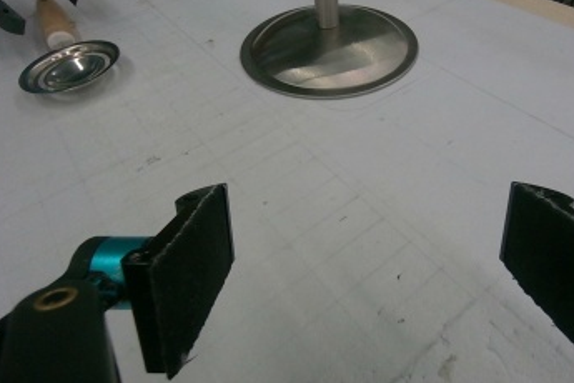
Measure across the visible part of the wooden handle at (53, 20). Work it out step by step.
True span ≈ 2.6 cm
Edges: (40, 28), (65, 15)
Span in the image = √((65 − 40)² + (28 − 15)²) = 28 px
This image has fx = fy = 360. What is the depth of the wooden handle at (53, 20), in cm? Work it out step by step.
Distance = focal length × true span / span in the image = 360 × 2.6 / 28 = 33.4 cm
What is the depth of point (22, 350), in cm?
4.8
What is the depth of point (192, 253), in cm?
7.8
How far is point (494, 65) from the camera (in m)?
0.28
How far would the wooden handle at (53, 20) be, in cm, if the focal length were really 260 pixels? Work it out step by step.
Distance = focal length × true span / span in the image = 260 × 2.6 / 28 = 24.1 cm
